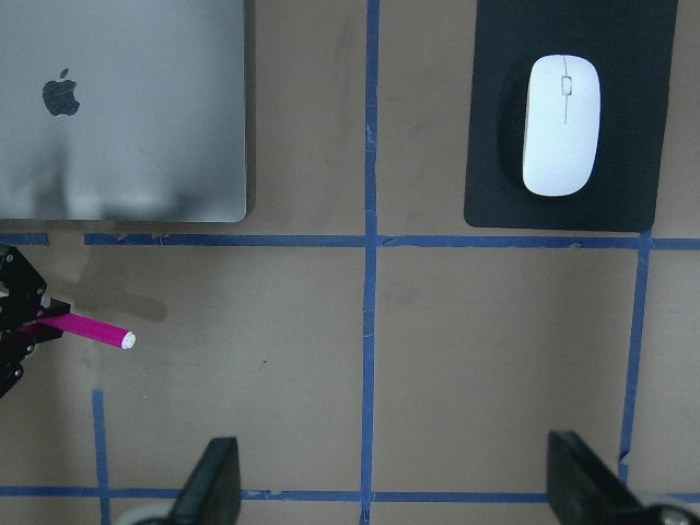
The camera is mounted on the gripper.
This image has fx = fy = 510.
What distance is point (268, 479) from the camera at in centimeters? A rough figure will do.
approximately 47 centimetres

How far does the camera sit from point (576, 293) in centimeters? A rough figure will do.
approximately 45 centimetres

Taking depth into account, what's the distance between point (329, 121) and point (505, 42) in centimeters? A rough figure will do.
approximately 16 centimetres

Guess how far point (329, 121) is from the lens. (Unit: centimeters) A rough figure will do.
approximately 43 centimetres

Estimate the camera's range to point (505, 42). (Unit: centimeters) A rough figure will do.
approximately 41 centimetres

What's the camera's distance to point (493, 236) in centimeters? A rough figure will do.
approximately 44 centimetres

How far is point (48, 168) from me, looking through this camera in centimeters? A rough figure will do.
approximately 43 centimetres

